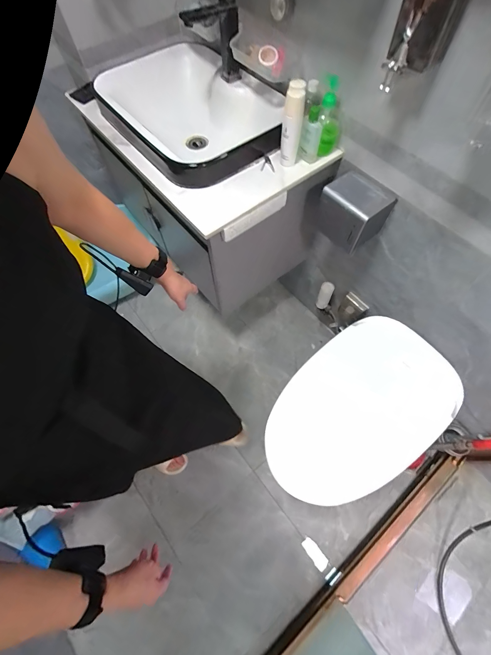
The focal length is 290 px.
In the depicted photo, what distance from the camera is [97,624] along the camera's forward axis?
0.993 metres

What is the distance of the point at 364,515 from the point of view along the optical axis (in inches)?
44.44

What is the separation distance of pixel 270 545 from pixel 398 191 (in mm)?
1244

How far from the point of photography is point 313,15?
644mm

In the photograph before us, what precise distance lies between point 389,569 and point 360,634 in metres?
0.221

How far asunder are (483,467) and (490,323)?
71.2cm

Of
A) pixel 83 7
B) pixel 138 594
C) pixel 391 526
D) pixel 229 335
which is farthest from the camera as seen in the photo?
pixel 229 335

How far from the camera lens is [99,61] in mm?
953

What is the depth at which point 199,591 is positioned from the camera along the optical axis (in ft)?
3.410

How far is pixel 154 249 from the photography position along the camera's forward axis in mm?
541

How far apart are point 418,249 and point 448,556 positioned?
3.654 feet

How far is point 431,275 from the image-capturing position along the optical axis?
0.838m

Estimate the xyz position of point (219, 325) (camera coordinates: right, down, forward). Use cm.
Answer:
(-13.0, -1.1, 144.7)

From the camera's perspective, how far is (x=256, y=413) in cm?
127.2

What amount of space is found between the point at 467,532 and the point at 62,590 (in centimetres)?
130.5

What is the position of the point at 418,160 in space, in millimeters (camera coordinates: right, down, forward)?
(401, -387, 670)

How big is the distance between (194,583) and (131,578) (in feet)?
2.673

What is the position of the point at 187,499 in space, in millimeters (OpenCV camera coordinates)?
(-230, 689, 1152)

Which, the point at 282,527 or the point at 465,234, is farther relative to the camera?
the point at 282,527

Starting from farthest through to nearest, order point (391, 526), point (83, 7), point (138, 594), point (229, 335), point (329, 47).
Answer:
point (229, 335) > point (391, 526) > point (83, 7) > point (329, 47) > point (138, 594)

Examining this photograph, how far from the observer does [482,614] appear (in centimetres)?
97.8

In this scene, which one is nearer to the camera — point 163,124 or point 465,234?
point 465,234
